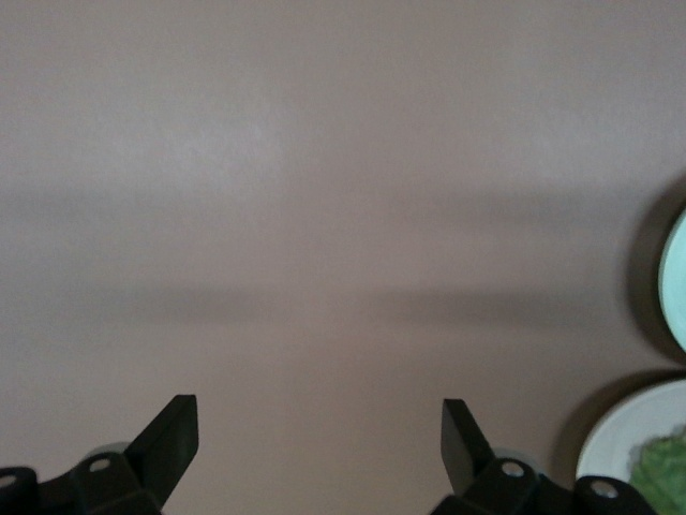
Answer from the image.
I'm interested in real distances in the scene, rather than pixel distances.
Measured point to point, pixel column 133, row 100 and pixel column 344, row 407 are 13.0 inches apart.
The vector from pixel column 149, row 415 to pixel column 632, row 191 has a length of 19.2 inches.
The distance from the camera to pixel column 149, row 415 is 16.1 inches.
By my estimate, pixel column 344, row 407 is 15.6 inches from the camera.
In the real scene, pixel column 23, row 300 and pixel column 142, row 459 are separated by 14.6 inches, point to point.
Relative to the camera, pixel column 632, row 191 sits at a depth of 13.5 inches.
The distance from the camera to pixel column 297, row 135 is 13.7 inches.
